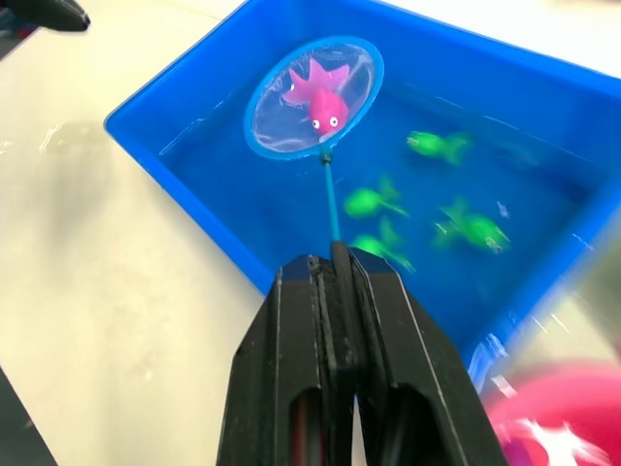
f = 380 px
### Of the pink bucket at (563, 428) and the tub at (194, 88), which sits deeper in the scene?
[1] the pink bucket
[2] the tub
[2]

### Check the photo: how much farther is pixel (154, 240) than pixel (270, 296)?
[1] 5.2cm
[2] 2.4cm
[3] 11.2cm
[4] 24.1cm
[4]

### Can you tell if pixel (248, 358) is closer to the camera than pixel (437, 232)?
[1] Yes
[2] No
[1]

